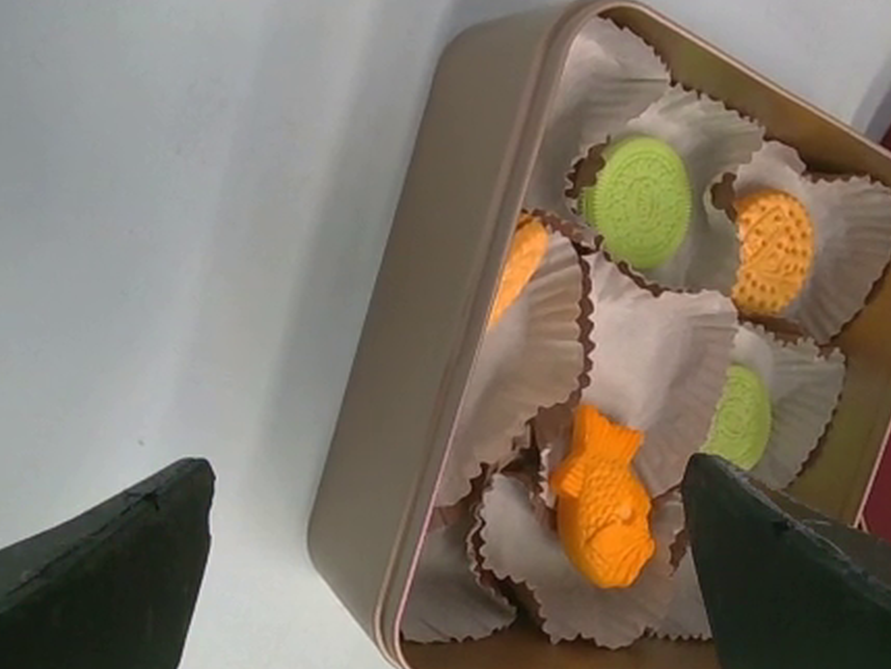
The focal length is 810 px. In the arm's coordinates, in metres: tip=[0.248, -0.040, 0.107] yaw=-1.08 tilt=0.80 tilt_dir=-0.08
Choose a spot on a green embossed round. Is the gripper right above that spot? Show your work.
Green embossed round: at (636, 204)
Going straight down, the gripper lands at: (283, 372)
Gap right in the image ≈ 0.119 m
Gap up in the image ≈ 0.045 m
Image right, in the arm's axes = (cos(yaw), sin(yaw)) = (cos(-1.08), sin(-1.08)) = (0.471, -0.882)
Image up, in the arm's axes = (-sin(yaw), cos(yaw)) = (0.882, 0.471)
Move = gap right * image right + gap up * image up = 0.119 * (0.471, -0.882) + 0.045 * (0.882, 0.471) = (0.096, -0.084) m
Goal = tip + move = (0.248, -0.040) + (0.096, -0.084) = (0.344, -0.124) m
Distance to move = sqrt(0.096^2 + (-0.084)^2) = 0.128 m
Lined up (within 0.02 m)? 0.128 >= 0.02, so no
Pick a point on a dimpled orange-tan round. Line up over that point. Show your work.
Dimpled orange-tan round: at (773, 225)
Going straight down, the gripper lands at: (283, 372)
Gap right in the image ≈ 0.183 m
Gap up in the image ≈ 0.036 m
Image right, in the arm's axes = (cos(yaw), sin(yaw)) = (cos(-1.08), sin(-1.08)) = (0.471, -0.882)
Image up, in the arm's axes = (-sin(yaw), cos(yaw)) = (0.882, 0.471)
Move = gap right * image right + gap up * image up = 0.183 * (0.471, -0.882) + 0.036 * (0.882, 0.471) = (0.118, -0.144) m
Goal = tip + move = (0.248, -0.040) + (0.118, -0.144) = (0.366, -0.184) m
Distance to move = sqrt(0.118^2 + (-0.144)^2) = 0.186 m
Lined up before moving (within 0.02 m)? 0.186 >= 0.02, so no
